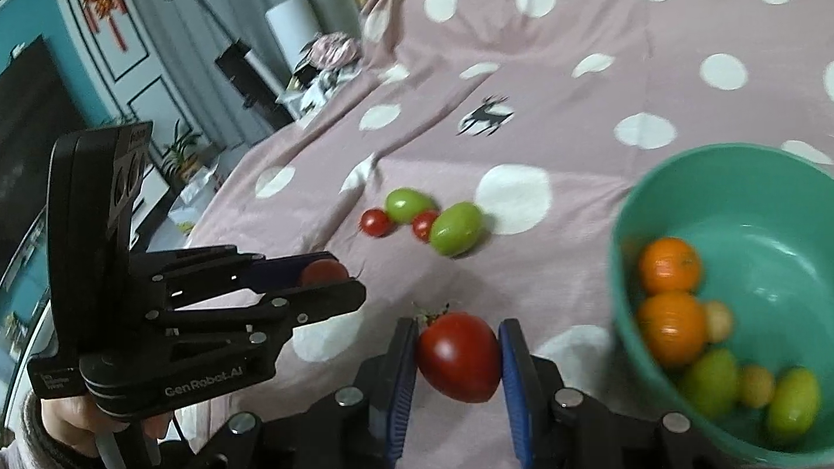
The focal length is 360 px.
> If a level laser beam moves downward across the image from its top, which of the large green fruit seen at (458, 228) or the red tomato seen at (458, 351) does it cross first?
The large green fruit.
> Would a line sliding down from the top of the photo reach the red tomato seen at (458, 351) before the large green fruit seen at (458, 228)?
No.
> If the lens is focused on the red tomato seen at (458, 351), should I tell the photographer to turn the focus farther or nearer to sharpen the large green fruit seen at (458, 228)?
Farther.
